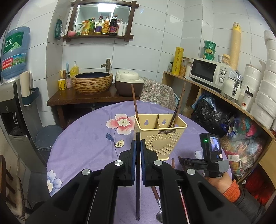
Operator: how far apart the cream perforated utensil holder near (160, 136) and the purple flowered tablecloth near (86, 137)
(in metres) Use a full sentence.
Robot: The real-world distance between the cream perforated utensil holder near (160, 136) and the purple flowered tablecloth near (86, 137) is approximately 0.290 meters.
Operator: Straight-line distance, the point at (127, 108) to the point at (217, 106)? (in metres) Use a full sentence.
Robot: The actual distance between the point at (127, 108) and the point at (217, 106) is close to 0.737 meters.
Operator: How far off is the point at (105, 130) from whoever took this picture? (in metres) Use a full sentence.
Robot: Seen from the camera, the point at (105, 130) lies at a depth of 0.436 meters.
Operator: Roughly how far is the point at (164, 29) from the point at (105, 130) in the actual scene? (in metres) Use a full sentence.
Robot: The real-world distance between the point at (164, 29) and the point at (105, 130) is approximately 1.373 meters.
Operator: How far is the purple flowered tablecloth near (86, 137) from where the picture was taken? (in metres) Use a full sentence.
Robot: The purple flowered tablecloth near (86, 137) lies at roughly 0.380 meters from the camera.
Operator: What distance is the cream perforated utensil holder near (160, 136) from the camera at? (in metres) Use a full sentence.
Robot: The scene depth at the cream perforated utensil holder near (160, 136) is 0.266 meters.
